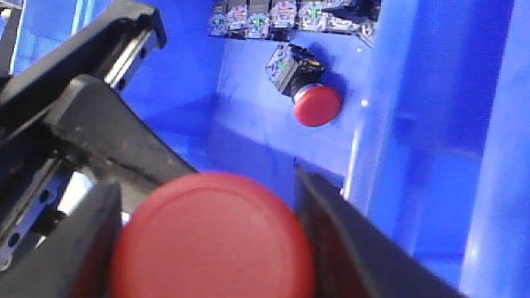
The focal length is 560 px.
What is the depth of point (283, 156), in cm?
47.7
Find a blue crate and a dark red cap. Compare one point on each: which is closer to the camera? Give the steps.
Blue crate: at (444, 142), depth: about 18.6 cm
Dark red cap: at (212, 263), depth: about 9.2 cm
Depths: 9.2 < 18.6
Closer to the camera: dark red cap
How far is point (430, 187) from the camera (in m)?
0.19
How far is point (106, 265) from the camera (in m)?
0.10
